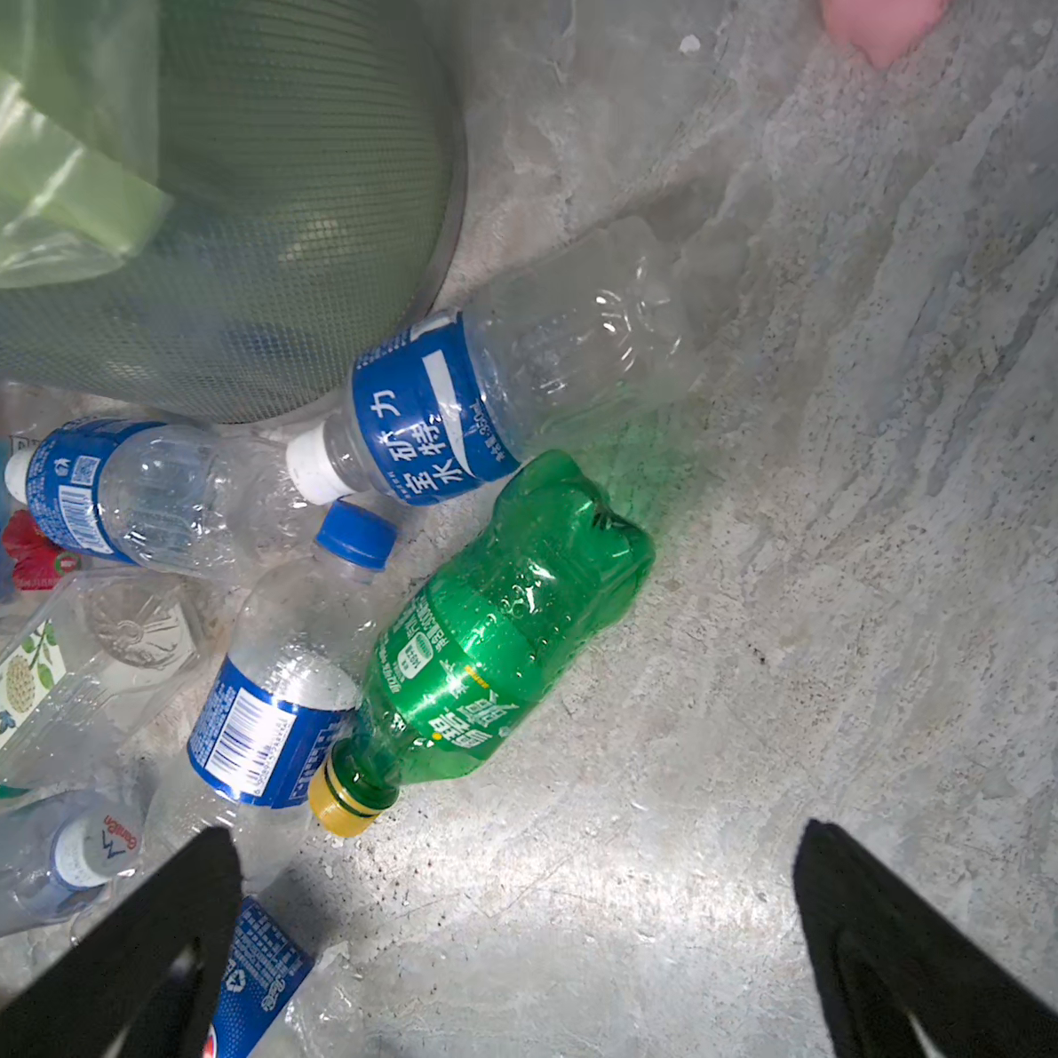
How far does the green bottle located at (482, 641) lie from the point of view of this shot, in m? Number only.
0.199
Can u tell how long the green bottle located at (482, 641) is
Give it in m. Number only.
0.157
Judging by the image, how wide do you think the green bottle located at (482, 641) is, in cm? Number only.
5.5
